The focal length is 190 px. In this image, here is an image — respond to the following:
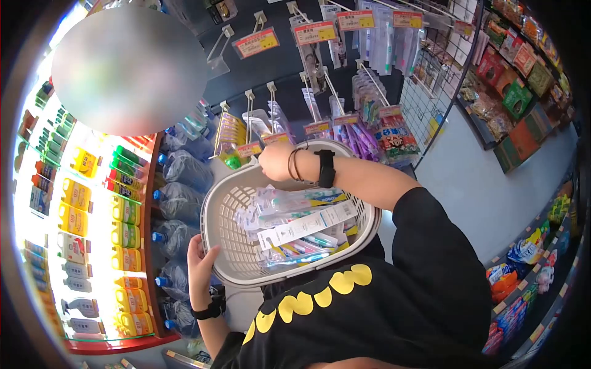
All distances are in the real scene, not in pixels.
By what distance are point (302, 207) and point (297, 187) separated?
0.111 m

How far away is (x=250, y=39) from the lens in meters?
0.253

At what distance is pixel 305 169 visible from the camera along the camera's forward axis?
300 mm

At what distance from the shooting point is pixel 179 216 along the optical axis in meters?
1.000

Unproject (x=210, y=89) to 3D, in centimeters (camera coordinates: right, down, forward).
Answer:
(-38.6, -40.4, 66.4)

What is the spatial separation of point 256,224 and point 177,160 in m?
0.985

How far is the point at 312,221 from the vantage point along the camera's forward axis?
1.387 feet

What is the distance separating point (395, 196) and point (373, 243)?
3.69 inches

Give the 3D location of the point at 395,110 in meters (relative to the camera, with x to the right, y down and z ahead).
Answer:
(0.292, -0.229, 0.499)

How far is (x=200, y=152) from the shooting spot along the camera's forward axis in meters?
1.395

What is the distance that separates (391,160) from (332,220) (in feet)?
1.903

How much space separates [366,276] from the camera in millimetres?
224

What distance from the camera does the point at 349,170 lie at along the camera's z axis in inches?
11.00

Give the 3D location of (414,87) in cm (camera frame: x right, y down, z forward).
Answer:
(51.6, -43.9, 66.4)

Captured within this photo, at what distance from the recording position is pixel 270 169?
35.5 cm

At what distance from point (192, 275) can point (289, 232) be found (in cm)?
23.0

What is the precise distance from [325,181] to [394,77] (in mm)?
779

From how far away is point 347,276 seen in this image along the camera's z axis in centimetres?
23.8
